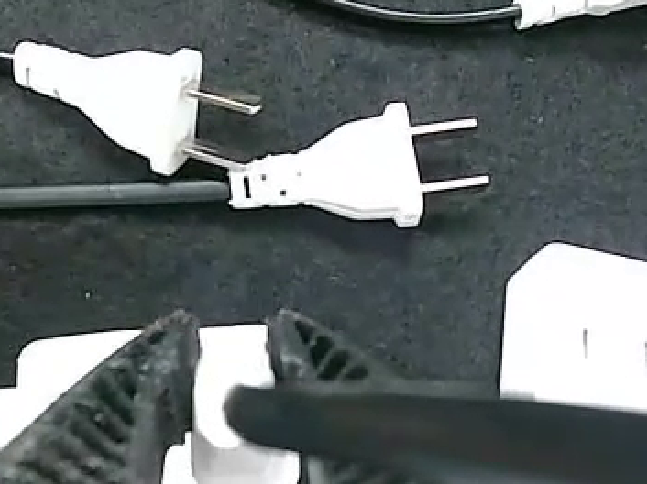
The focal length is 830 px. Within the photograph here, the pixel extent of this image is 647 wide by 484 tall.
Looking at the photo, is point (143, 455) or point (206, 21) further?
point (206, 21)

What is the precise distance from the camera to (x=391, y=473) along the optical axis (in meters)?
0.096

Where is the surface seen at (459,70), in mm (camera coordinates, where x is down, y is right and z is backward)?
(-38, 30, -187)

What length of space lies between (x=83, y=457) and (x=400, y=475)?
1.46 inches

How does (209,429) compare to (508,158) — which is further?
(508,158)

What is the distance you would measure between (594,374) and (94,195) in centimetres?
10.3

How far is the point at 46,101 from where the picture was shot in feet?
0.572

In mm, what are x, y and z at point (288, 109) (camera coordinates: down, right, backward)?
(-29, -8, -180)

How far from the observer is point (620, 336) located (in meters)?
0.154

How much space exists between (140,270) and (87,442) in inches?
2.77

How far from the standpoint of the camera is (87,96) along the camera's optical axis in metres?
0.166

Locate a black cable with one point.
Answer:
(486,435)

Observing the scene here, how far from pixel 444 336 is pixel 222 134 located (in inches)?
2.48

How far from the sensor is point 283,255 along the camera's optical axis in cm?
17.2

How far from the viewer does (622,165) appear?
0.612 feet

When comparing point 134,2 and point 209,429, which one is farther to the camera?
point 134,2

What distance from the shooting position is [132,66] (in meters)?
0.163

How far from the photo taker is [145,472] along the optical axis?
0.098 metres
